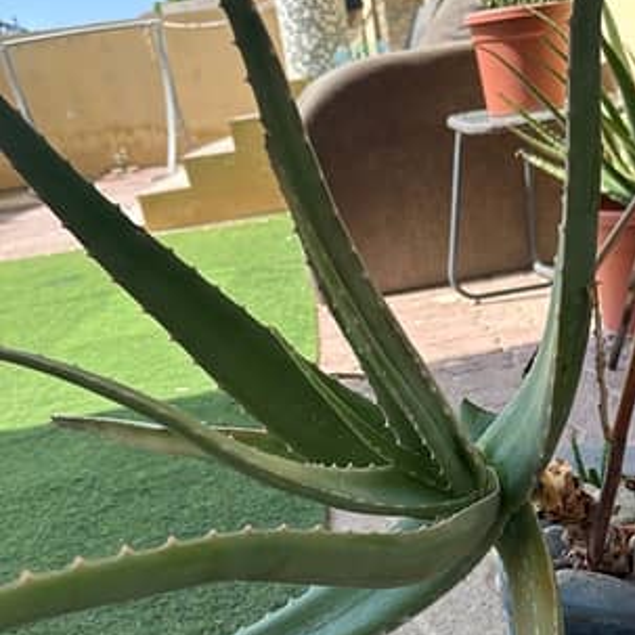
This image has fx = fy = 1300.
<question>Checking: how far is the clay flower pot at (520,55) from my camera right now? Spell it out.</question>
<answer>two hundred eighty-one centimetres</answer>
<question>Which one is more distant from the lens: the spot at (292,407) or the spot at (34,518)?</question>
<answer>the spot at (34,518)</answer>
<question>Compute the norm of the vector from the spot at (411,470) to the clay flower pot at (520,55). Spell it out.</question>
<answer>one hundred ninety-four centimetres</answer>
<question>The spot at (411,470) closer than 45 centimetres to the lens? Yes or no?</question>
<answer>no</answer>
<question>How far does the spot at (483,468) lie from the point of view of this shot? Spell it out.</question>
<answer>one hundred five centimetres</answer>
